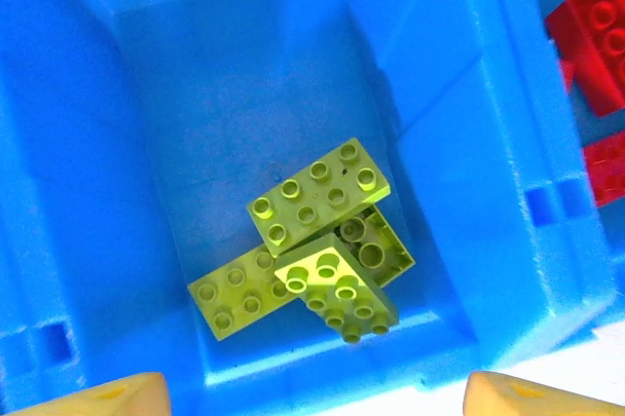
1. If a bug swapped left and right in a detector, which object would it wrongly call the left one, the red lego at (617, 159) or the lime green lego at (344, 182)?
The red lego.
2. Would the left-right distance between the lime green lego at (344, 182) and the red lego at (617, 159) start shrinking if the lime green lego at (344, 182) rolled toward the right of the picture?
Yes.
